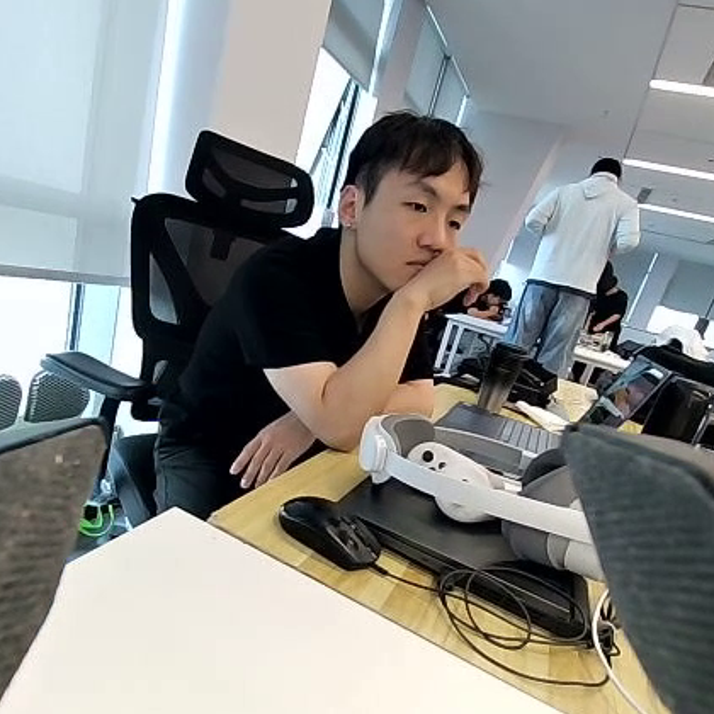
(1) Before the grasp: does the mouse fit within a 9 centimetres grip aperture? Write 1 for yes and 0 for no.
Solution: 1
(2) real length of the mouse?
Solution: around 10.4 centimetres
